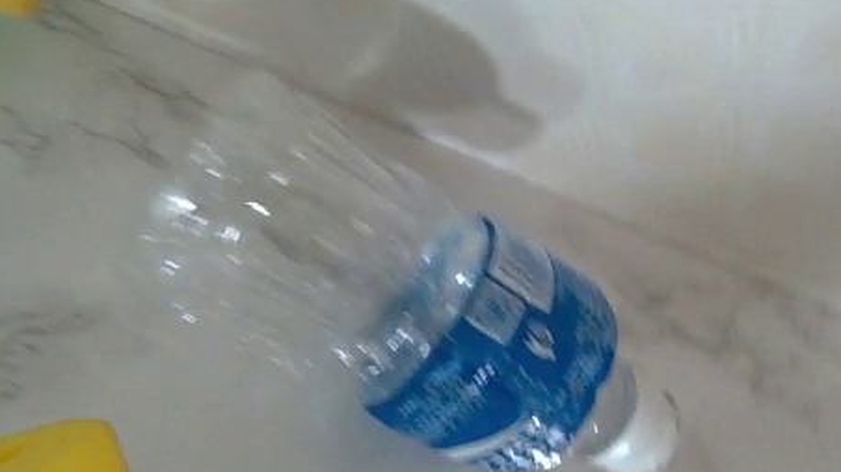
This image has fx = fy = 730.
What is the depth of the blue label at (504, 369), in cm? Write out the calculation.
Actual size ≈ 5.9 cm
Edge pixels: (451, 456), (568, 265)
Size in the image = √((568 - 451)² + (456 - 265)²) = 224 px
Depth = focal length × actual size / size in the image = 730 × 5.9 / 224 = 19.2 cm
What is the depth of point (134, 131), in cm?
20.8
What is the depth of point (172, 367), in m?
0.192
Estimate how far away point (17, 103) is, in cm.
19.3
